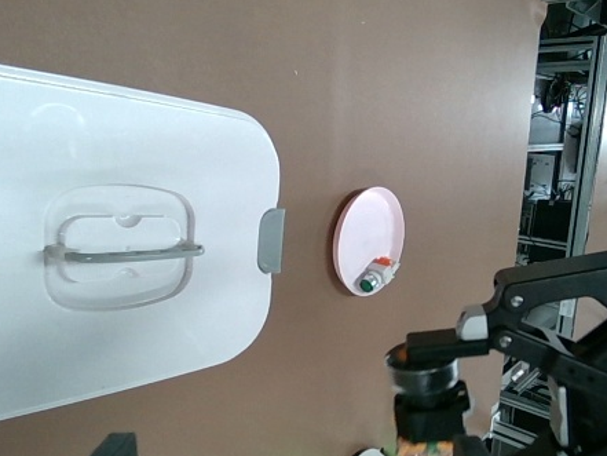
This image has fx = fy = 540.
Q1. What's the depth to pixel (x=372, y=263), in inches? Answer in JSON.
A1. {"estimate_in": 35.7}

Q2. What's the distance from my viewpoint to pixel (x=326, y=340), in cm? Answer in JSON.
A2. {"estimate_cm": 86.7}

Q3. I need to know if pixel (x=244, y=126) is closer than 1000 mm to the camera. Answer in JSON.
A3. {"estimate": true}

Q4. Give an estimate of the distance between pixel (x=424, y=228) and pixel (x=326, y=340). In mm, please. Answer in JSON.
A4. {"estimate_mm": 323}

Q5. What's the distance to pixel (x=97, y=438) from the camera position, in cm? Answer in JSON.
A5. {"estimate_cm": 59.0}

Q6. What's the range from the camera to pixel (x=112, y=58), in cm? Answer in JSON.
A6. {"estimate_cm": 55.1}

